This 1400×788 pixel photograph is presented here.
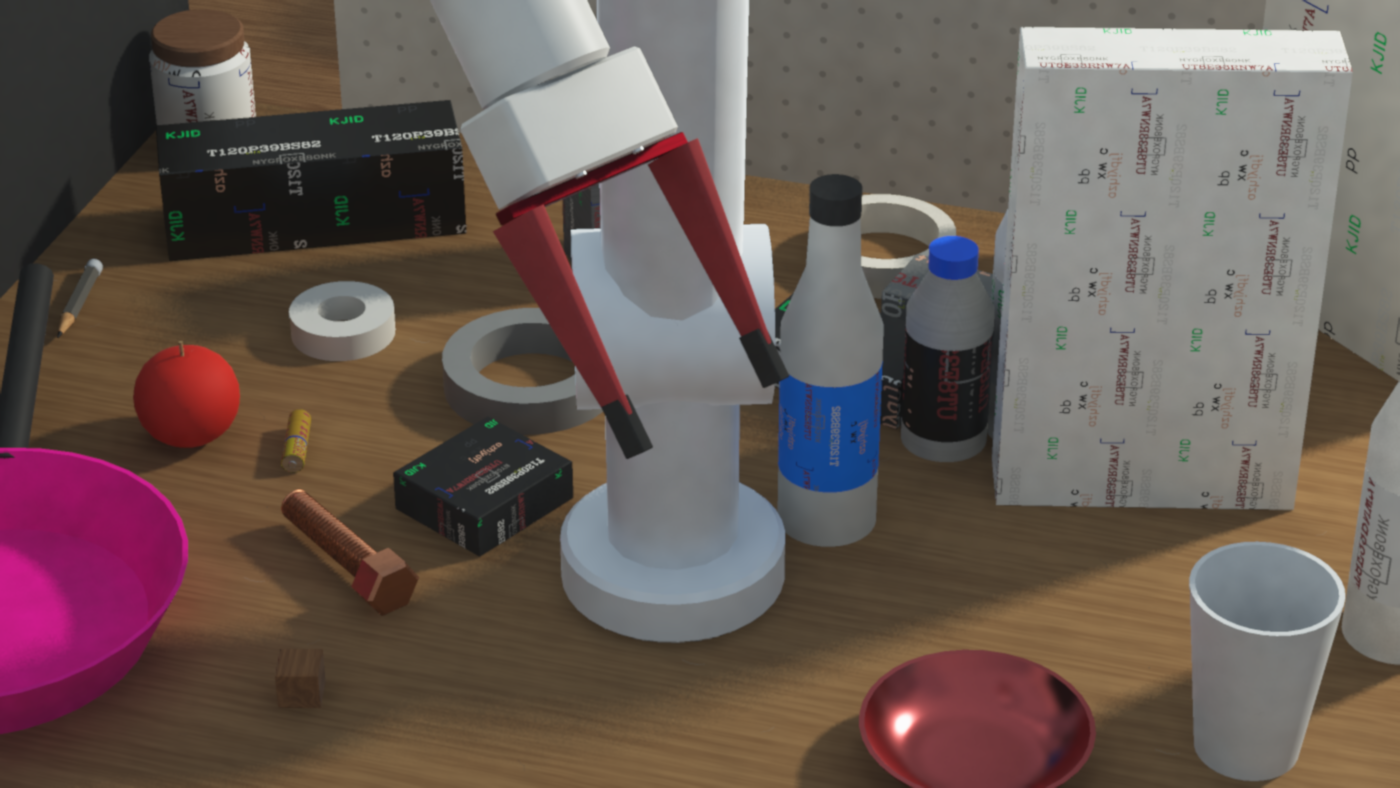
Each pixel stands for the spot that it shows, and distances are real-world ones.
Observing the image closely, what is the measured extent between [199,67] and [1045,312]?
70.2 cm

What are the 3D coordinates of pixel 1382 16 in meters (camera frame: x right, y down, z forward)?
(0.421, -0.233, 1.866)

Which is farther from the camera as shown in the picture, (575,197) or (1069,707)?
(575,197)

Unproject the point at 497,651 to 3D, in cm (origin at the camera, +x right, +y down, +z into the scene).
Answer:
(-11.6, 14.7, 173.0)

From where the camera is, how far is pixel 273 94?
3.68m

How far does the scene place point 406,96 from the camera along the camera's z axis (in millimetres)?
2622

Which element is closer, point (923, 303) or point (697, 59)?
point (697, 59)

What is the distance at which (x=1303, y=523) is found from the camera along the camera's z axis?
183.2cm

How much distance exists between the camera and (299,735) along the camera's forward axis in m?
1.67

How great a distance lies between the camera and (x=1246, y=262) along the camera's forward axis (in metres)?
1.75

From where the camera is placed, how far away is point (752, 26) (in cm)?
248.5

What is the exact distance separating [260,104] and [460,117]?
36.6 centimetres

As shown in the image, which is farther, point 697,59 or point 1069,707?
point 1069,707

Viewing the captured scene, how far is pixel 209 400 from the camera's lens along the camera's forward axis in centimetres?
186.6

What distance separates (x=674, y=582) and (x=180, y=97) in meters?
0.65

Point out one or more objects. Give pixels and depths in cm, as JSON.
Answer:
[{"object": "pencil", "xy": [79, 295], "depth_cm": 202.9}, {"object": "bottle", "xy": [948, 356], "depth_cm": 184.2}]

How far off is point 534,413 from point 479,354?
0.08 metres

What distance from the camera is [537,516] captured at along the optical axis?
1.83 metres
